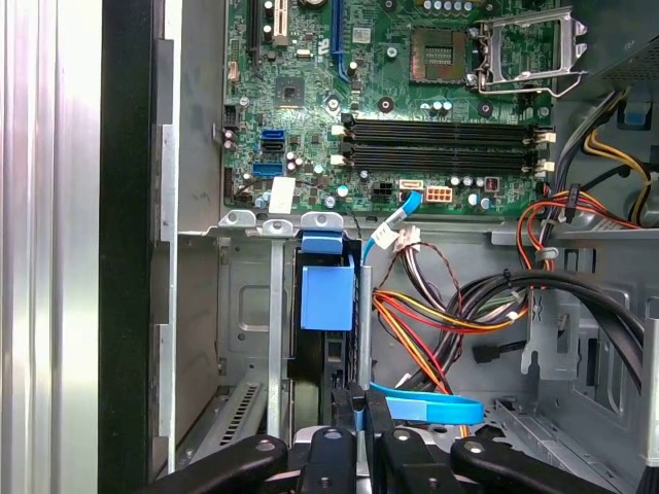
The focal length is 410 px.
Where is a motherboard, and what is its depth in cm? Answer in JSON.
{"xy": [353, 100], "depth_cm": 30.4}
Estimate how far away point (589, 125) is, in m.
0.290
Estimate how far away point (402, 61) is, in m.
0.303
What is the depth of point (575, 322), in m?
0.267
